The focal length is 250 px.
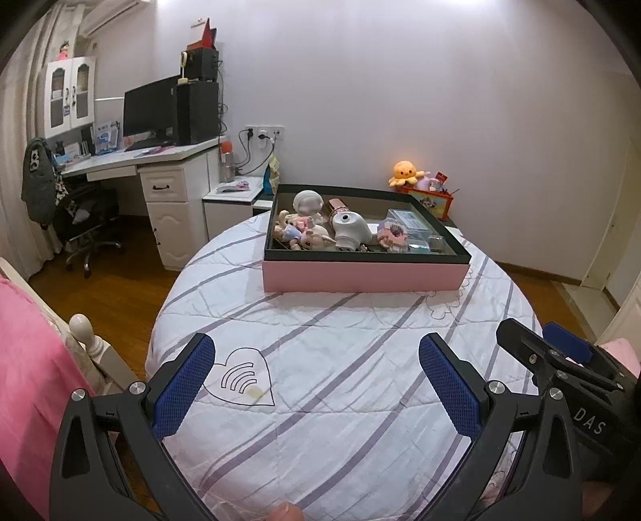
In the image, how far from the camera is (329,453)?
0.15m

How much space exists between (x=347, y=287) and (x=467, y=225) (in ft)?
5.49

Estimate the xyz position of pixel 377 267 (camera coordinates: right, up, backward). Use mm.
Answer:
(75, -4, -288)

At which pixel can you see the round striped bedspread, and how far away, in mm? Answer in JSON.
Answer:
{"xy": [320, 360], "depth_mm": 221}

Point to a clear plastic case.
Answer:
[408, 220]

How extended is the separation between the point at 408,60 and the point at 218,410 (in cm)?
166.4

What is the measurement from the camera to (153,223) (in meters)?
1.17

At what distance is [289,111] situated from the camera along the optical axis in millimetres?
1271

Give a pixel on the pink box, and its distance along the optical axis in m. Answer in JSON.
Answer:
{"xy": [360, 276], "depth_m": 0.294}

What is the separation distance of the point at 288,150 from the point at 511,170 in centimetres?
157.7

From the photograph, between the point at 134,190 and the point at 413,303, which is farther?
the point at 134,190

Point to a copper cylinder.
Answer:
(338,205)

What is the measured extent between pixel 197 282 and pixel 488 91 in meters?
1.82

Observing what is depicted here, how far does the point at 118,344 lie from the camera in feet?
2.88

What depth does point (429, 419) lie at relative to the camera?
0.558 ft

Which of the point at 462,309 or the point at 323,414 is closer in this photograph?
the point at 323,414

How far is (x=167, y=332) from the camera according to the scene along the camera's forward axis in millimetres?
224

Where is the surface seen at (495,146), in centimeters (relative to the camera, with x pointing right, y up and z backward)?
(121.5, 78.5, -118.7)

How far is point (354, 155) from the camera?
139.3 cm

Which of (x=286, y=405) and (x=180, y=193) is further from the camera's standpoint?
(x=180, y=193)

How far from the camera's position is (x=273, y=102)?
4.074ft

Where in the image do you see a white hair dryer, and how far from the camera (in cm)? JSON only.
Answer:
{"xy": [353, 230], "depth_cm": 34.6}
